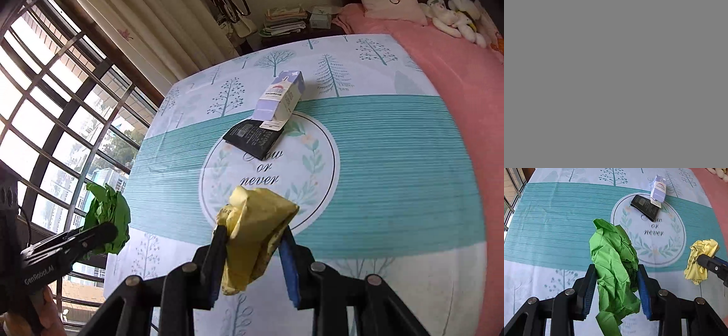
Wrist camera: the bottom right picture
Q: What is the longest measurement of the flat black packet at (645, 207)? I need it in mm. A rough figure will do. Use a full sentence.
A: In real life, the flat black packet at (645, 207) is about 72 millimetres long.
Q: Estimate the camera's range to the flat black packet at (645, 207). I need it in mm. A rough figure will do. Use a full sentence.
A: The distance between the camera and the flat black packet at (645, 207) comes out to 302 millimetres.
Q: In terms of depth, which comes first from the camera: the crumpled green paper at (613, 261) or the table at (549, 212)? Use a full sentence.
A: In this photo, of the crumpled green paper at (613, 261) and the table at (549, 212), the one closer to the camera is the crumpled green paper.
